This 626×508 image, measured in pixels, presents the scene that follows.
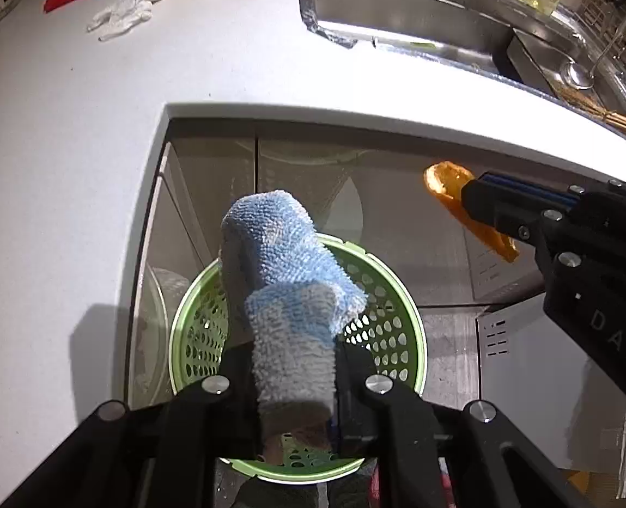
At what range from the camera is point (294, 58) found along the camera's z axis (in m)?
0.25

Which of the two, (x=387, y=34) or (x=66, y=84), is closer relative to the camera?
(x=66, y=84)

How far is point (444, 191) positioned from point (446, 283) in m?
1.03

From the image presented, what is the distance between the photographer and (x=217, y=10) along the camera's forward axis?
0.893 ft

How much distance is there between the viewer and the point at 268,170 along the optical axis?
333 mm

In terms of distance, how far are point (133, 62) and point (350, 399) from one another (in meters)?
0.31

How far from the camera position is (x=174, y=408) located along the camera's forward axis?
6.7 centimetres

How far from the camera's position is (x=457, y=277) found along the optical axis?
43.15 inches

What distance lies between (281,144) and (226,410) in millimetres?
257

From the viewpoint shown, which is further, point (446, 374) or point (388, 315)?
point (446, 374)

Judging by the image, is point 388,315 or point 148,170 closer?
point 148,170

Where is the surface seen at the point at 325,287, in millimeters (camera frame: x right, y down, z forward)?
(4, 10, 101)

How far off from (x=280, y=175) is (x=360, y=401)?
0.29m

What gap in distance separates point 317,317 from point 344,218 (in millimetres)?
401

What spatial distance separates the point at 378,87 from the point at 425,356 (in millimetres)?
272

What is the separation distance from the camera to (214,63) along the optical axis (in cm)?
24.0

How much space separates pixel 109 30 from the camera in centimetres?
24.4

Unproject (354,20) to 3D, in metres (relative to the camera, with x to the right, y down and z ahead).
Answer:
(0.095, -0.483, 0.572)

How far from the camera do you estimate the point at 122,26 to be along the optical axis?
24.0 centimetres

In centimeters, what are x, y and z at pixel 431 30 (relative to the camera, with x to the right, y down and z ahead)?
(26.8, -48.5, 58.4)

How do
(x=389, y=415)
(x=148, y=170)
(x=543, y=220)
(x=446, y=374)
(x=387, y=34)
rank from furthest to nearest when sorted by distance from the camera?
(x=446, y=374), (x=387, y=34), (x=148, y=170), (x=543, y=220), (x=389, y=415)

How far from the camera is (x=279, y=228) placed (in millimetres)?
119

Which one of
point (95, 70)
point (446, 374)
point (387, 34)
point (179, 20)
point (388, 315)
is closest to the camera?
point (95, 70)
